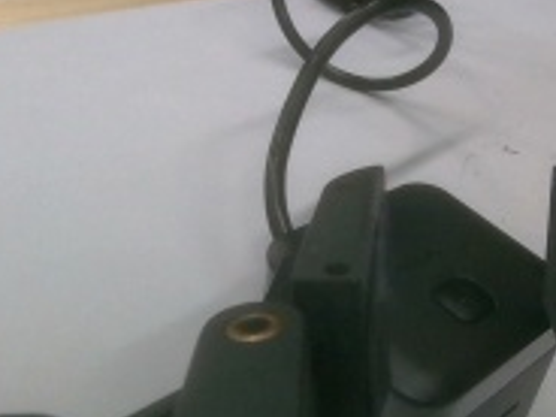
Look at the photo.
What's the range from the camera to the point at x=445, y=318? No need to be exact.
Depth: 14 cm.

Need to know if the spot at x=545, y=406 is further from the camera than the spot at x=503, y=318. (Y/N)
Y

Is it the case that the spot at x=282, y=219 is closer to the camera than the spot at x=336, y=327? (Y/N)
N

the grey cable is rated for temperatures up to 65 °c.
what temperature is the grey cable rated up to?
it's rated up to 65 °c.

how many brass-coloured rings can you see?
there's one brass-coloured ring.

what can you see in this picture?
black device, grey cable, gripper parts, white surface

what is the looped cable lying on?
the white surface

